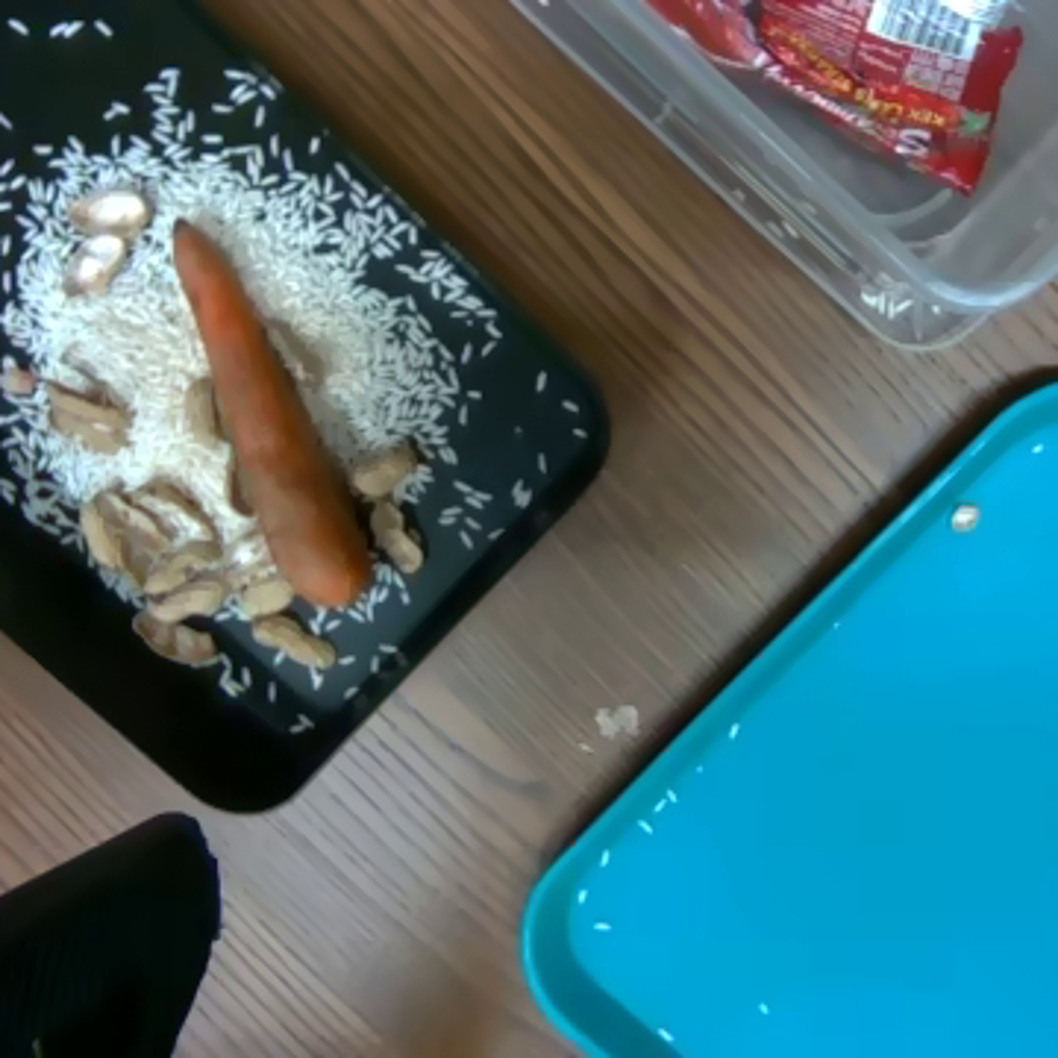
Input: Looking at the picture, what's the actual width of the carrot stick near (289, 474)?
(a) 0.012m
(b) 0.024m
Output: b
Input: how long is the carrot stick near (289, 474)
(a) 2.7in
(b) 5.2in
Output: b
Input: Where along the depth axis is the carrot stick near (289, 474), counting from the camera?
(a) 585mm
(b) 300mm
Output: b
